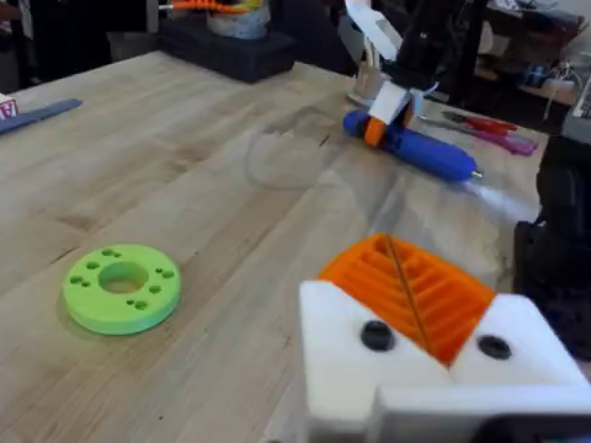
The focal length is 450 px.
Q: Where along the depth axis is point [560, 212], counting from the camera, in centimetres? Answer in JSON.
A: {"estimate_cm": 41.0}
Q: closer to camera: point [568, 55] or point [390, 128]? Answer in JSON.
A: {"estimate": "point [390, 128]"}
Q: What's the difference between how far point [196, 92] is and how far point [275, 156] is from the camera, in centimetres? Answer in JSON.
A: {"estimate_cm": 13.6}
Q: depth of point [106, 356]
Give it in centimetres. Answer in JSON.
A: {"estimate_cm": 31.5}
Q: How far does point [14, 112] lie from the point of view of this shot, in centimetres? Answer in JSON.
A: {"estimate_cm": 55.4}
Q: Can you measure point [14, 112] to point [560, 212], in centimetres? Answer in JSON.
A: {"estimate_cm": 62.3}
